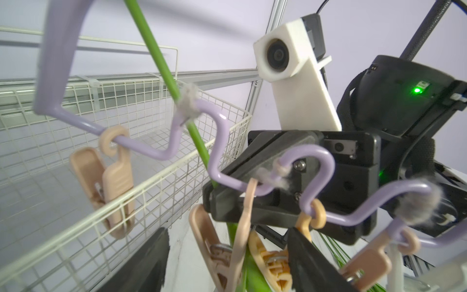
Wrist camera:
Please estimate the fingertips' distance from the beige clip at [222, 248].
Approximately 8 mm.
